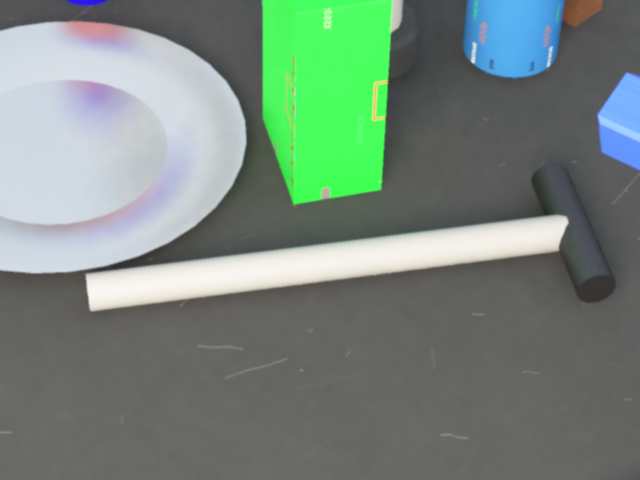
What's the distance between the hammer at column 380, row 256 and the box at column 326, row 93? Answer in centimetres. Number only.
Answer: 11.4
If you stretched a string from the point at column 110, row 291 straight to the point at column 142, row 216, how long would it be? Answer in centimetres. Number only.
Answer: 8.3
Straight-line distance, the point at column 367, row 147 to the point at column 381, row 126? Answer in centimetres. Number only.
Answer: 2.0
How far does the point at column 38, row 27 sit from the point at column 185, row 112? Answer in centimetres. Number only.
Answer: 14.8
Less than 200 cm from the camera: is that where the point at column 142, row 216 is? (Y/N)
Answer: Y
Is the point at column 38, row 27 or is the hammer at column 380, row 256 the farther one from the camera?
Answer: point at column 38, row 27
